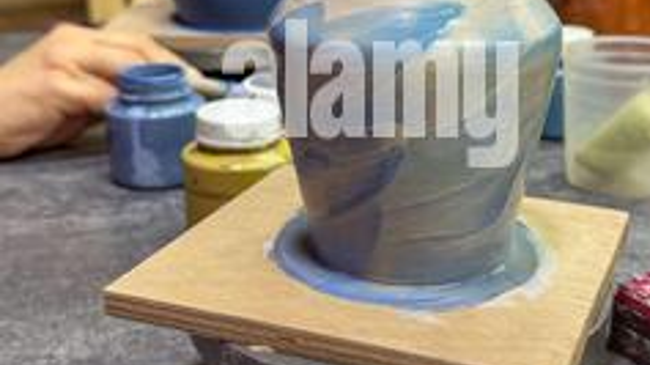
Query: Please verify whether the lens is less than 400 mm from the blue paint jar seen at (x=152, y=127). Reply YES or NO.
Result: NO.
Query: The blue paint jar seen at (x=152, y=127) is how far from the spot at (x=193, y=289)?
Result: About 257 mm, straight-line.
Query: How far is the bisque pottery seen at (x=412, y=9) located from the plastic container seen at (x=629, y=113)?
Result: It comes to 280 mm.
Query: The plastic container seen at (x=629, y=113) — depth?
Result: The camera is 812 mm from the plastic container seen at (x=629, y=113).
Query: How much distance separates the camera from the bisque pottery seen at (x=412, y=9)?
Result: Close to 569 mm.
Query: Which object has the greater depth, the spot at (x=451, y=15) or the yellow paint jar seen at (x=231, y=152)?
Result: Probably the yellow paint jar seen at (x=231, y=152).
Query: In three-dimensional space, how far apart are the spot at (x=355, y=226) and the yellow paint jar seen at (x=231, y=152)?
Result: My estimate is 159 mm.
